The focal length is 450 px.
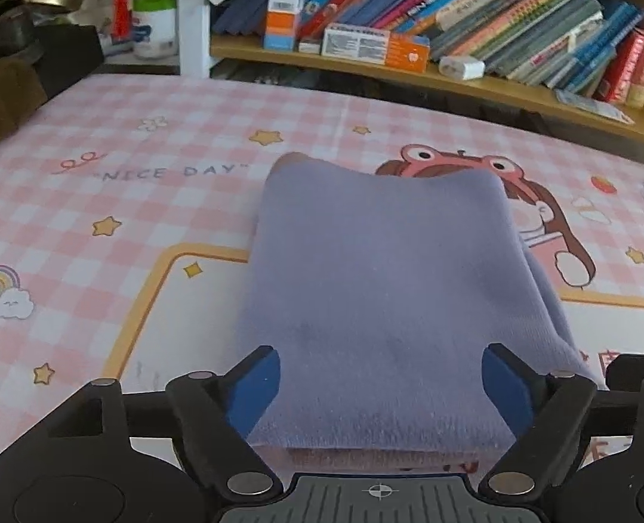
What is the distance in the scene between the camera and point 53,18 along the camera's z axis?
58.4 centimetres

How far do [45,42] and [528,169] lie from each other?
2.297 ft

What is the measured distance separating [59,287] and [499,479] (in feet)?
1.022

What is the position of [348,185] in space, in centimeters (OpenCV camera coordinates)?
(1.8, -5.3, 31.0)

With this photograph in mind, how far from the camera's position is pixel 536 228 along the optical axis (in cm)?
37.4

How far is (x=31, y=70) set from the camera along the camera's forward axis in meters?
0.435

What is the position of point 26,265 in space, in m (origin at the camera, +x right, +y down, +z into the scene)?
(-0.232, 0.005, 0.293)

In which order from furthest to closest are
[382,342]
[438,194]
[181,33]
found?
[181,33], [438,194], [382,342]

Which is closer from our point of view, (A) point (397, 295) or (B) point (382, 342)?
(B) point (382, 342)

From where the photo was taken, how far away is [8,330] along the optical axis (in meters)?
0.249

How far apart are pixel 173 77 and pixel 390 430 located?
22.48 inches

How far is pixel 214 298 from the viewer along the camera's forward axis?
0.950 ft

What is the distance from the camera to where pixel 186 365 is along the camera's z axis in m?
0.250

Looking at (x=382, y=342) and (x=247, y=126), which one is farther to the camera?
(x=247, y=126)

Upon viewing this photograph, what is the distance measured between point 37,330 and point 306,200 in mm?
206

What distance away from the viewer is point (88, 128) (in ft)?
1.493

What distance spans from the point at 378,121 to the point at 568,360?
389mm

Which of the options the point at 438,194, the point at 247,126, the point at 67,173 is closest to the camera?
the point at 438,194

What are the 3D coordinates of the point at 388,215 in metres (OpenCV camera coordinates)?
(0.042, -0.029, 0.283)

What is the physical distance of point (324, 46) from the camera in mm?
554

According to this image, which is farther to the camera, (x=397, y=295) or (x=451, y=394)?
(x=397, y=295)

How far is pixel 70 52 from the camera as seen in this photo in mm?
548

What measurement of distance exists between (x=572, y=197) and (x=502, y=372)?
1.274 feet
